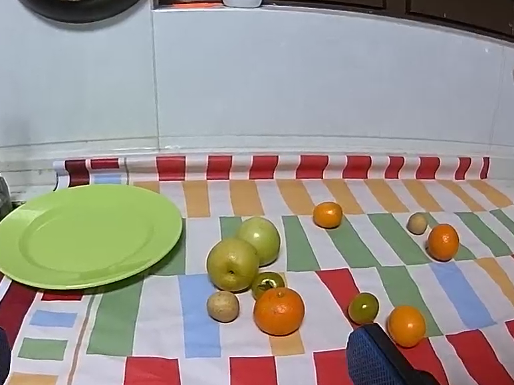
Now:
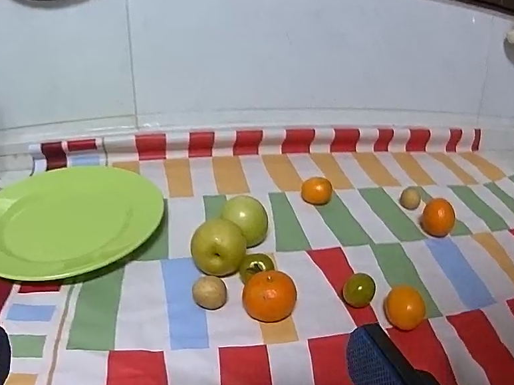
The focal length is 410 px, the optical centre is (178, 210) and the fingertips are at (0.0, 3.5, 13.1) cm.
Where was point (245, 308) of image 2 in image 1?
[256, 322]
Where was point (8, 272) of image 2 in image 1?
[32, 280]
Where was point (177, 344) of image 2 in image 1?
[191, 352]
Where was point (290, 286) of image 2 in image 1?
[299, 303]
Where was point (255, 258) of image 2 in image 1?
[266, 276]
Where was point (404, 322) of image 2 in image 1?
[405, 339]
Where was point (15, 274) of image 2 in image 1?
[39, 283]
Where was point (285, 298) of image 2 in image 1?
[294, 314]
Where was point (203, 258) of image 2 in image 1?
[218, 274]
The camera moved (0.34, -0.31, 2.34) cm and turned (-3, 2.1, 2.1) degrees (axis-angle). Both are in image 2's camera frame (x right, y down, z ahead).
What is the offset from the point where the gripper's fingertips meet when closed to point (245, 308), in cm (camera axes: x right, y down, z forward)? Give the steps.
Same point in image 1: (256, 322)
Lens distortion: too large to triangulate
Depth: about 30.8 cm
Right of the camera: about 5.2 cm
Down from the camera: about 7.6 cm
Offset = (right, down, depth) - fingertips = (5.2, 7.6, 30.8) - (0.0, 3.5, 13.1) = (5.2, 4.1, 17.7) cm
Between the fingers? no
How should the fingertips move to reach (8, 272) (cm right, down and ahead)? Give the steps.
Same point in image 1: (32, 280)
Lens distortion: too large to triangulate
Depth: about 34.2 cm
Right of the camera: about -15.2 cm
Down from the camera: about 5.6 cm
Offset = (right, down, depth) - fingertips = (-15.2, 5.6, 34.2) - (0.0, 3.5, 13.1) = (-15.2, 2.1, 21.1) cm
Between the fingers? no
